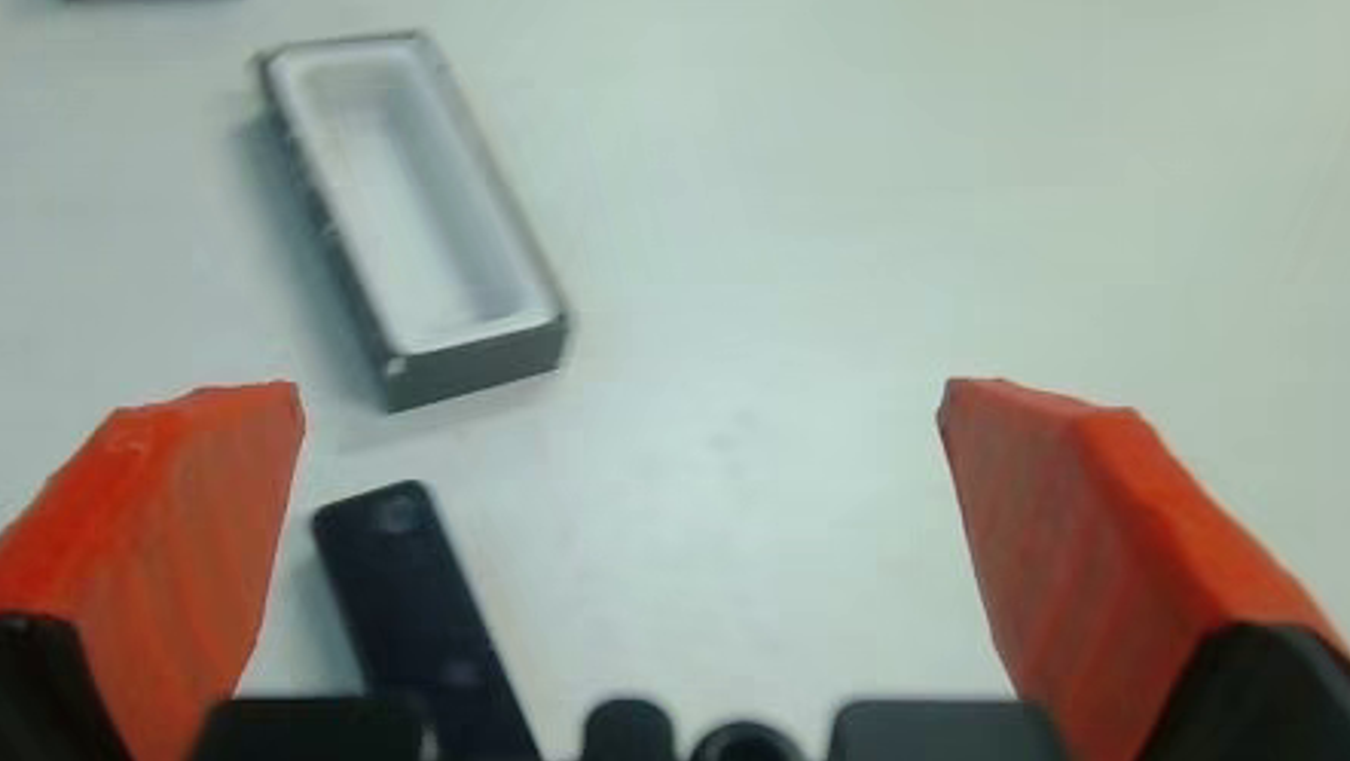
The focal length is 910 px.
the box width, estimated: 48 mm
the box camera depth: 244 mm
